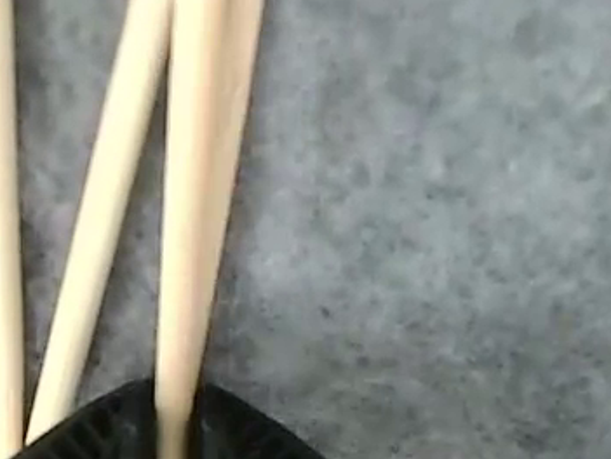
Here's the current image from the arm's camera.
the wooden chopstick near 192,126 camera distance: 10.0 cm.
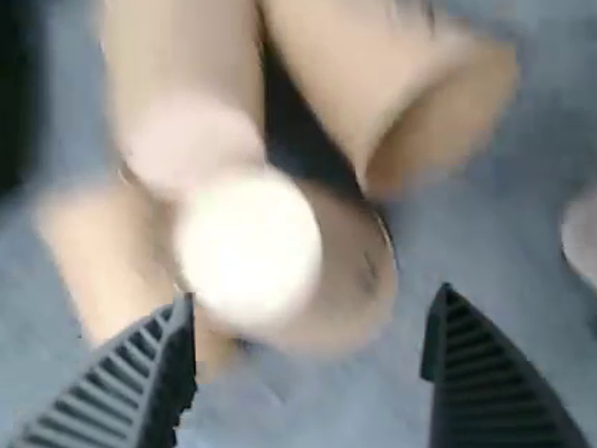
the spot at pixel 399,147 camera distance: 27.5 cm.
